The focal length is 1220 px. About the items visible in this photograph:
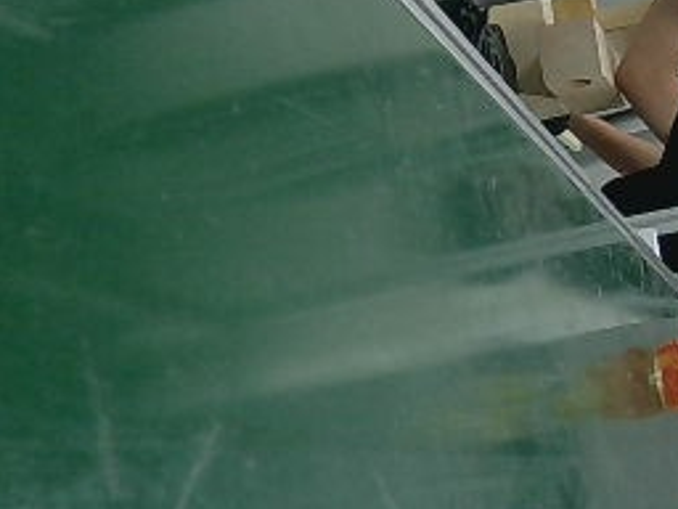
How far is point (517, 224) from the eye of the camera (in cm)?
71.6

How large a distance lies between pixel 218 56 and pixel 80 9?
0.072m

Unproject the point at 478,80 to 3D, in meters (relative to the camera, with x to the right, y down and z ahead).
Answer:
(0.079, -0.099, 0.698)

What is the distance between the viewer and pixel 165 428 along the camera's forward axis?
0.289 metres

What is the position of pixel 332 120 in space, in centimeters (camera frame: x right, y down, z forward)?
(-0.2, -4.7, 43.8)

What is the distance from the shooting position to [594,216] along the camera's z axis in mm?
989

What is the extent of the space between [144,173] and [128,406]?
0.059 meters

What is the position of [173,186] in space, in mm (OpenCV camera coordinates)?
(-41, -17, 317)

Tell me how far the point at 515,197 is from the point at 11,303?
509 millimetres

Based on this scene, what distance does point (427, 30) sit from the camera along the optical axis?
1.989ft

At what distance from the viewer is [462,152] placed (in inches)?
24.35

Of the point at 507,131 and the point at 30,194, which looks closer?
the point at 30,194

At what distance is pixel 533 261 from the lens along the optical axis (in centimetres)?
73.8

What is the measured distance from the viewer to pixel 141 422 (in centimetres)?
27.9

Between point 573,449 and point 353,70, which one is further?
point 573,449

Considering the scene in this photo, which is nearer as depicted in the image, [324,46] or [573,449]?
[324,46]

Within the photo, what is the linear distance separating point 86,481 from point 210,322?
0.237 feet

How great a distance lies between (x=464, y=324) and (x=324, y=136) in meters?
0.149

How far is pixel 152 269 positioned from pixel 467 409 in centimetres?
24.9

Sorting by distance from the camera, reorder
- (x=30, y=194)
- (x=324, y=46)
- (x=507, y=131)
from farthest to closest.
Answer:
(x=507, y=131)
(x=324, y=46)
(x=30, y=194)

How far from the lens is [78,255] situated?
0.888 feet

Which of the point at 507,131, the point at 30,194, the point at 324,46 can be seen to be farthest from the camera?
the point at 507,131

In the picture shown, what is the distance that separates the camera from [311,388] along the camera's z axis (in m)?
0.371
